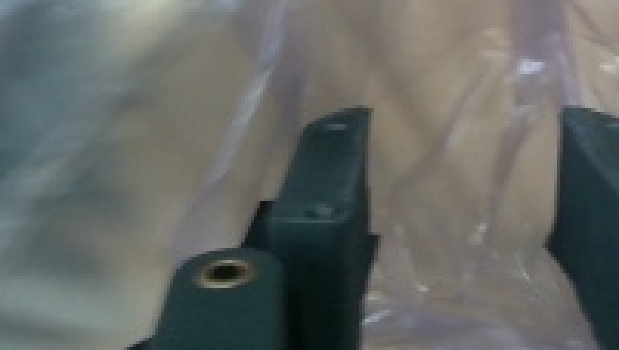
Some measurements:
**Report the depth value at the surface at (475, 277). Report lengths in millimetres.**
168 millimetres

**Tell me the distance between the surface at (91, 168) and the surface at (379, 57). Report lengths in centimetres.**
7.9 centimetres

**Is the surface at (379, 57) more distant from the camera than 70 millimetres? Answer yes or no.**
Yes

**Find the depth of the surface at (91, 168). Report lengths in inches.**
7.1 inches

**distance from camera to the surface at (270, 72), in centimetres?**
17.7 centimetres

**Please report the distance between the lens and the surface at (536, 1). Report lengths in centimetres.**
17.0 centimetres

